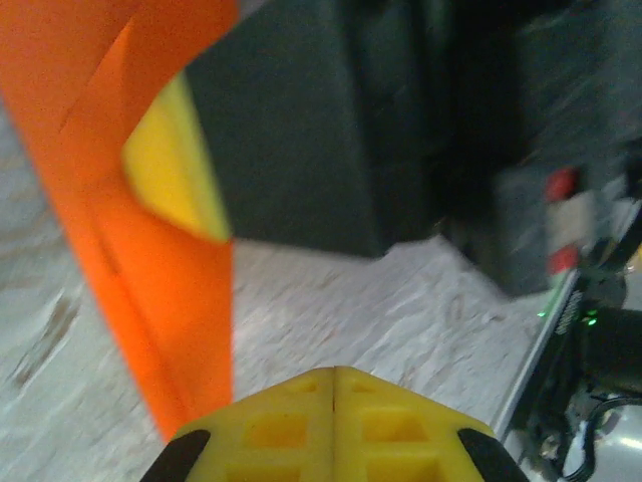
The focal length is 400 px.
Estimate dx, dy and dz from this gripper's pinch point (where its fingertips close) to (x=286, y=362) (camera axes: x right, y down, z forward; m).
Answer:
(-0.016, 0.009, 0.051)

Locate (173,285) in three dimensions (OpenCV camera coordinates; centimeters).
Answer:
(-4.6, 1.3, 11.8)

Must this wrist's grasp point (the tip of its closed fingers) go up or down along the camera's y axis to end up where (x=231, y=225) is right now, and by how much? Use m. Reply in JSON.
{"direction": "up", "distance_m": 0.039}

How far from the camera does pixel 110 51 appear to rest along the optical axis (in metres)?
0.108

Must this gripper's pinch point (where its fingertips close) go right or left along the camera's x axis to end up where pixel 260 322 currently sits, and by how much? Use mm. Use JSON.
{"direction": "left", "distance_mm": 24}

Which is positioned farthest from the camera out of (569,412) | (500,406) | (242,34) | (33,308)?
(569,412)

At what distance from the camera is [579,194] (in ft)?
0.213

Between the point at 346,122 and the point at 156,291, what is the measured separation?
7.6 cm

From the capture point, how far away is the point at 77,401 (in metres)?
0.104

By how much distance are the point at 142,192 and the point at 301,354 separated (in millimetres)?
82

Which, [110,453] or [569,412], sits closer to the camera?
[110,453]

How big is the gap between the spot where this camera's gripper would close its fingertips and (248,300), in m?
0.052

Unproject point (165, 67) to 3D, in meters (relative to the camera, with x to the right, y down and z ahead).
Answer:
(-0.048, -0.052, 0.117)

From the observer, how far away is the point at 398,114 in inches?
3.31

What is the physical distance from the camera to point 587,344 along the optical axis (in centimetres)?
27.5

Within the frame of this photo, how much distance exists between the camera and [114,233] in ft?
0.355

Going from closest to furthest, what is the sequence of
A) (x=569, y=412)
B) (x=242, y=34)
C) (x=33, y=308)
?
(x=242, y=34) → (x=33, y=308) → (x=569, y=412)

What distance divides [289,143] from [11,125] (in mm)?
72

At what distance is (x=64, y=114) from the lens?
4.00 inches

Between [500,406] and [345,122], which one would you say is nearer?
[345,122]

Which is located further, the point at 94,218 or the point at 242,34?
the point at 94,218

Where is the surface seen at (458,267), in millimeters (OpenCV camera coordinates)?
(71, 14, 211)

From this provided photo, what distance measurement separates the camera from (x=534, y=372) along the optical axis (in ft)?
0.873

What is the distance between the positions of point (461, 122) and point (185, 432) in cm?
7.6

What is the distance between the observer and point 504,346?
0.241m

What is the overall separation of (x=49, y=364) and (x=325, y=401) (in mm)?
76

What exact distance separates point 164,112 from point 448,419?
0.080 meters
